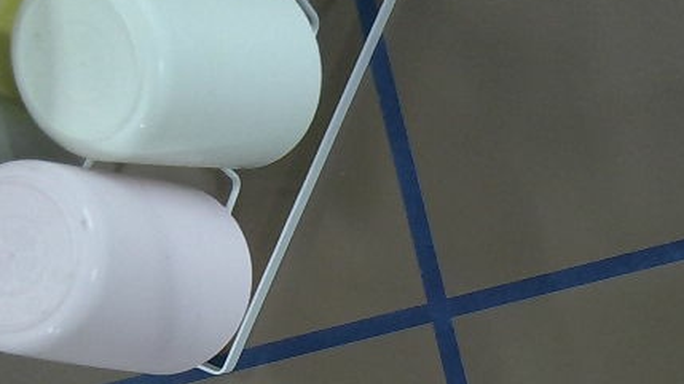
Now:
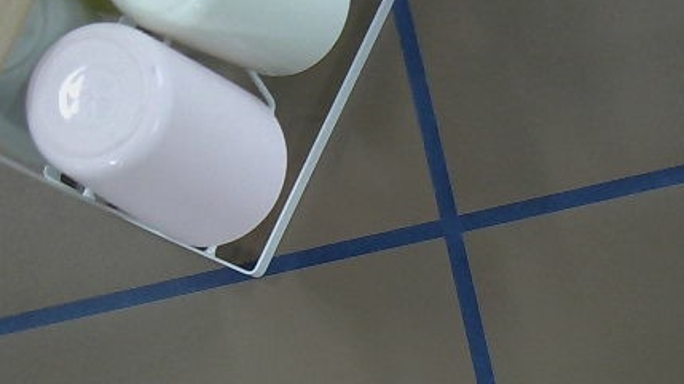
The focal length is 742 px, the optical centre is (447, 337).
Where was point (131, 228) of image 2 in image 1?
hidden
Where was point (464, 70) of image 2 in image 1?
[450, 135]
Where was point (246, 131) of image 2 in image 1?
[202, 257]
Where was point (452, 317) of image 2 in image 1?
out of view
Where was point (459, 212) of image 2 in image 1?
[448, 295]
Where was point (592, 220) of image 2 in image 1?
[595, 301]
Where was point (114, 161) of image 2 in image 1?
[48, 329]
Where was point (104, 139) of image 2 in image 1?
[28, 305]
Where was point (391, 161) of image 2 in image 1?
[371, 239]
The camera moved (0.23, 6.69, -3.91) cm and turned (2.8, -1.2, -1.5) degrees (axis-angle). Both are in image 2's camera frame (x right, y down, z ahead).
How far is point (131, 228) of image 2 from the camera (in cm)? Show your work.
In image 1: hidden, so can't triangulate
Estimated depth ~ 42.2 cm
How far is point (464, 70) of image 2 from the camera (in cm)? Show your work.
In image 1: (450, 135)
Lens distortion: small
With the camera's turn undone = (450, 135) rotated by (-2.8, 1.2, 1.5) degrees = (470, 174)
Shift in y = 174 - 70 = 104 px
Pixels from centre = 174 - 337 = -163 px
Depth = (focal length * move down - pixels from centre * move ahead) / shift = (742 * 6.69 - (-163) * (-3.91)) / 104 = (4963.98 - 637.33) / 104 = 4326.65 / 104 = 41.6 cm
